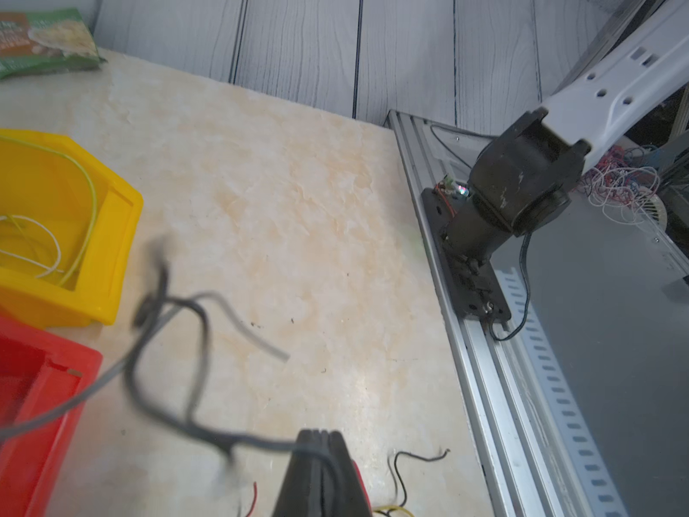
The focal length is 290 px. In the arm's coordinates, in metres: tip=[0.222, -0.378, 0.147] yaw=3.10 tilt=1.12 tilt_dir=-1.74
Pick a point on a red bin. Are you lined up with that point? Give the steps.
Red bin: pixel (21, 470)
Spot straight below the gripper: (263, 471)
Error right in the image ≈ -0.123 m
Error up in the image ≈ -0.004 m
Image right, in the arm's axes = (cos(yaw), sin(yaw)) = (cos(3.10), sin(3.10)) = (-0.999, 0.042)
Image up, in the arm's axes = (-sin(yaw), cos(yaw)) = (-0.042, -0.999)
Move = error right * image right + error up * image up = -0.123 * (-0.999, 0.042) + (-0.004) * (-0.042, -0.999) = (0.123, -0.001) m
Target = tip + move = (0.222, -0.378) + (0.123, -0.001) = (0.345, -0.379) m
Distance to move = sqrt(0.123^2 + (-0.001)^2) = 0.123 m
Lined up (within 0.02 m)? 0.123 >= 0.02, so no
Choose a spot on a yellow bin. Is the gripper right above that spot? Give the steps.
Yellow bin: pixel (125, 210)
Spot straight below the gripper: (263, 471)
Error right in the image ≈ -0.131 m
Error up in the image ≈ 0.160 m
Image right, in the arm's axes = (cos(yaw), sin(yaw)) = (cos(3.10), sin(3.10)) = (-0.999, 0.042)
Image up, in the arm's axes = (-sin(yaw), cos(yaw)) = (-0.042, -0.999)
Move = error right * image right + error up * image up = -0.131 * (-0.999, 0.042) + 0.160 * (-0.042, -0.999) = (0.124, -0.165) m
Target = tip + move = (0.222, -0.378) + (0.124, -0.165) = (0.346, -0.543) m
Distance to move = sqrt(0.124^2 + (-0.165)^2) = 0.206 m
Lined up (within 0.02 m)? 0.206 >= 0.02, so no
